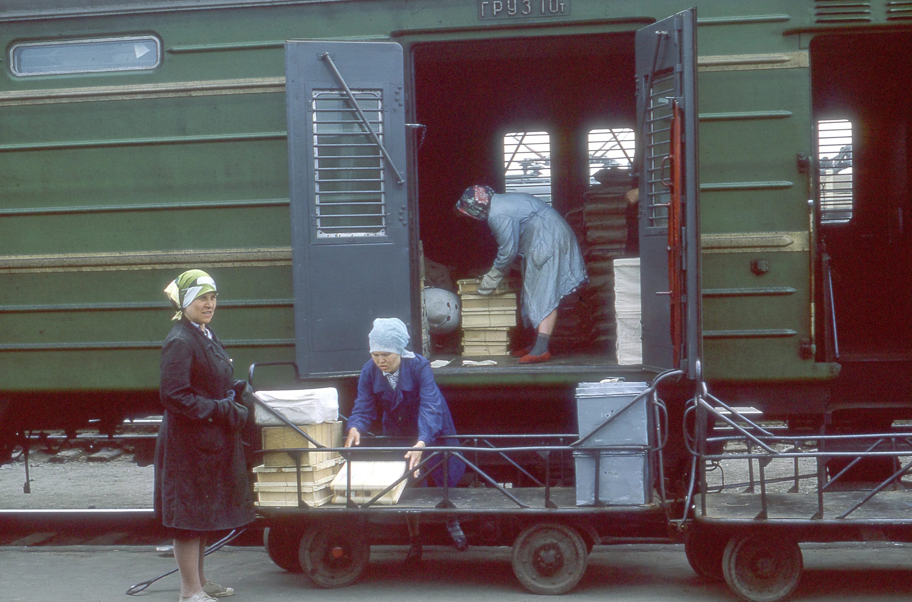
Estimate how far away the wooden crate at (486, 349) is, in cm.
642.6
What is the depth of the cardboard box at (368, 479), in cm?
476.2
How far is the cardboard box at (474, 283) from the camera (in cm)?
647.7
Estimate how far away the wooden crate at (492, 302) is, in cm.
642.6
